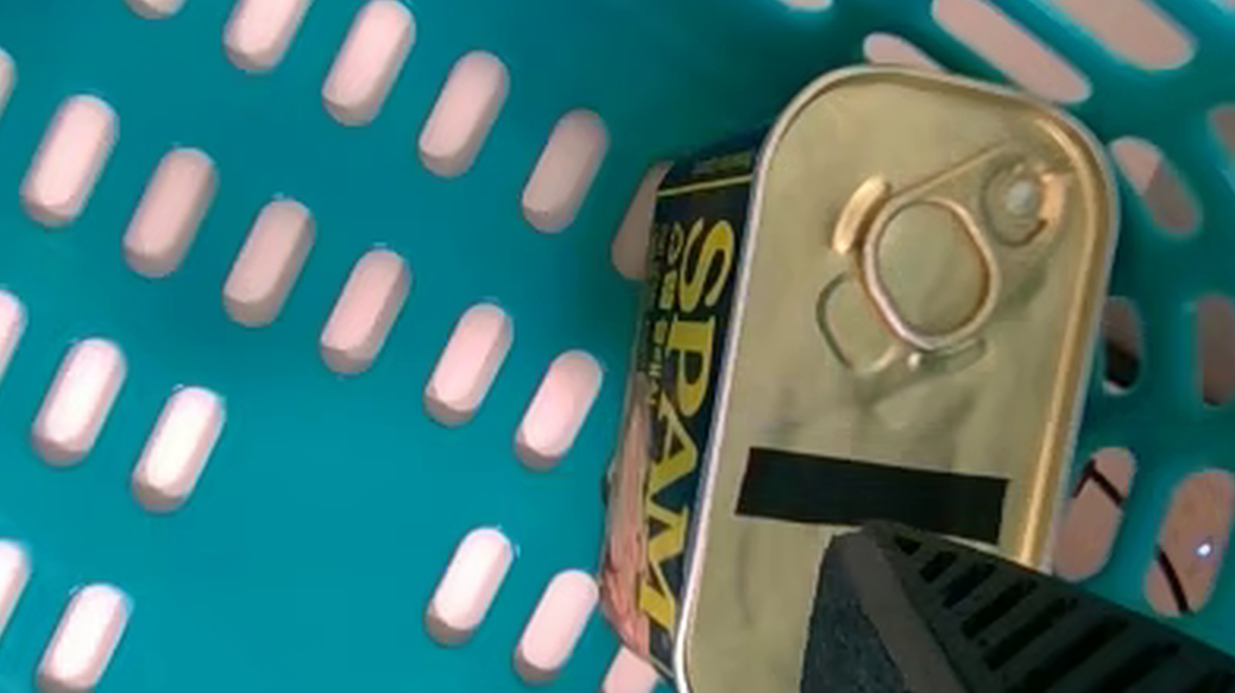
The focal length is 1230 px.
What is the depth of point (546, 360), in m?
0.216
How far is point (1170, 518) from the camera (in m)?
0.181
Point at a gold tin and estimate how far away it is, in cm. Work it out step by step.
Position in the image: (905, 360)
Opposite edges: (635, 379), (1070, 466)
Apparent size = √((1070 − 635)² + (466 − 379)²) = 444 px
Actual size ≈ 6.6 cm
Depth = focal length × actual size ÷ apparent size = 1230 × 6.6 ÷ 444 = 18.3 cm
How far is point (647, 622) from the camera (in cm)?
19.1
